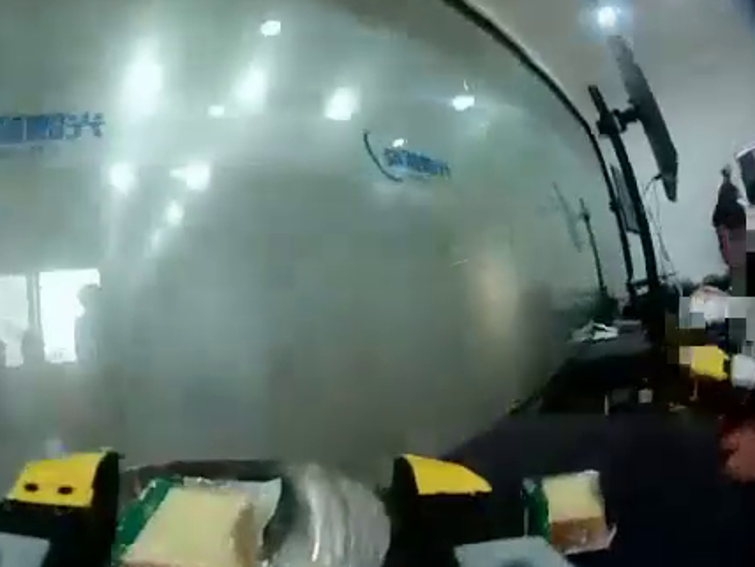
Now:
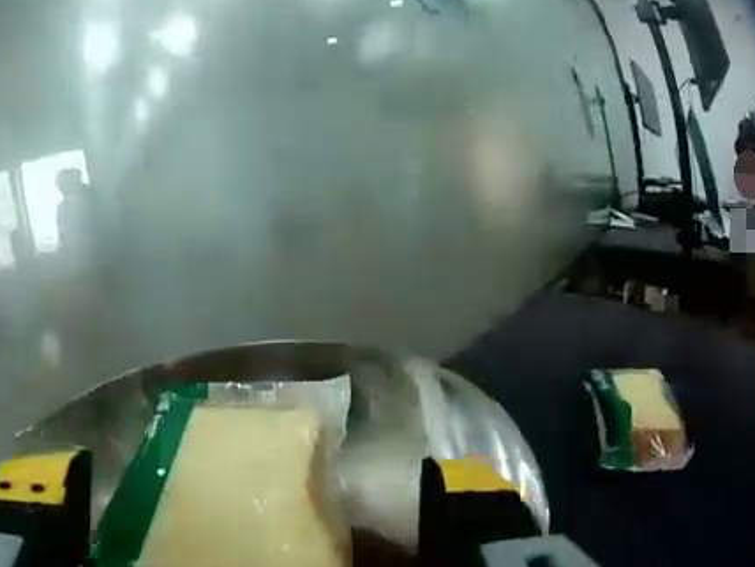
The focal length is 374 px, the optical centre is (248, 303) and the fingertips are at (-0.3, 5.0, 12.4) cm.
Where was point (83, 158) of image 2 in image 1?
[98, 275]
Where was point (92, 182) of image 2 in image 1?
[106, 297]
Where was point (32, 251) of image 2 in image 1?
[41, 356]
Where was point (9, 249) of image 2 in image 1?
[19, 350]
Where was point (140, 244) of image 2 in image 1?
[147, 360]
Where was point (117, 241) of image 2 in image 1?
[125, 353]
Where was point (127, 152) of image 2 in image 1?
[141, 272]
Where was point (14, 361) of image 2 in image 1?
[13, 449]
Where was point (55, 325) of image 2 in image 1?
[59, 428]
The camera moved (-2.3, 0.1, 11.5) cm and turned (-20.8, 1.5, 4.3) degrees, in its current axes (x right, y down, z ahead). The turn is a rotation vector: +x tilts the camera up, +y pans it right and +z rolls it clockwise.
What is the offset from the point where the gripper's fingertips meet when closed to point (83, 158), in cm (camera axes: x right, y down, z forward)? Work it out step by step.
In image 1: (98, 275)
Lens distortion: too large to triangulate
Estimated depth ≈ 23.7 cm
Right of the camera ≈ -11.9 cm
Down from the camera ≈ -10.5 cm
From the fingertips = (right, down, depth) − fingertips = (-11.9, -10.5, 23.7) − (-0.3, 5.0, 12.4) = (-11.6, -15.5, 11.3) cm
Between the fingers? no
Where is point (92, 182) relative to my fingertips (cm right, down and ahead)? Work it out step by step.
In image 1: (106, 297)
Lens distortion: too large to triangulate
Estimated depth ≈ 24.4 cm
Right of the camera ≈ -11.3 cm
Down from the camera ≈ -8.7 cm
From the fingertips = (right, down, depth) − fingertips = (-11.3, -8.7, 24.4) − (-0.3, 5.0, 12.4) = (-11.0, -13.7, 12.0) cm
Between the fingers? no
